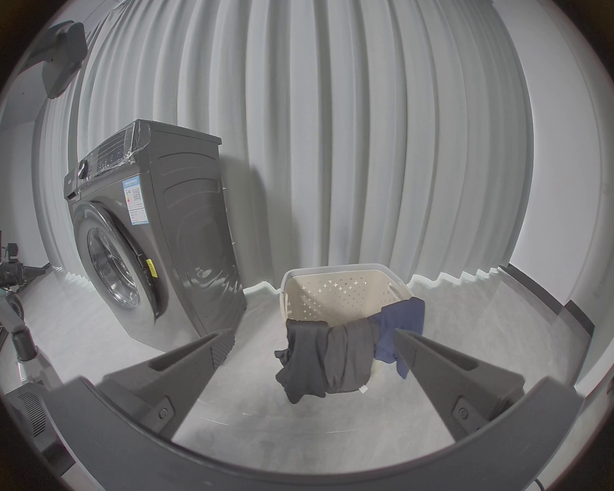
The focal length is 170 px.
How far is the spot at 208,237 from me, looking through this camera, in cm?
It's 54.7 cm away.
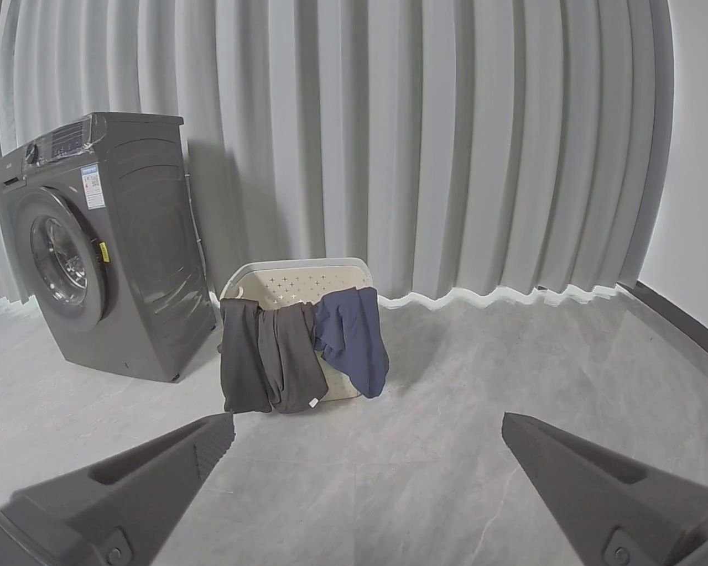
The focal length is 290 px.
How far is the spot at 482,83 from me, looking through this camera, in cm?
It's 90.1 cm away.
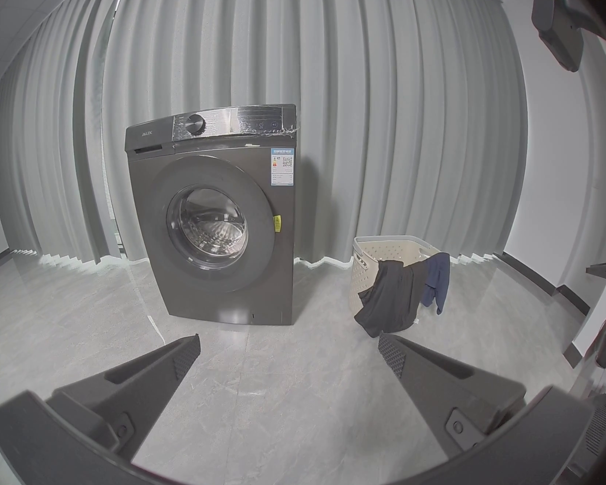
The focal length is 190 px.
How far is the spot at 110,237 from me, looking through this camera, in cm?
It's 100.5 cm away.
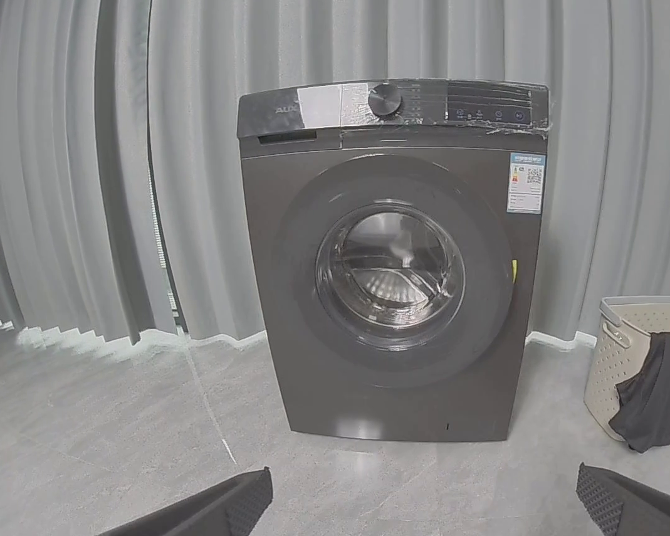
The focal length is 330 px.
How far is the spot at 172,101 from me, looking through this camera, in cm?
It's 120.4 cm away.
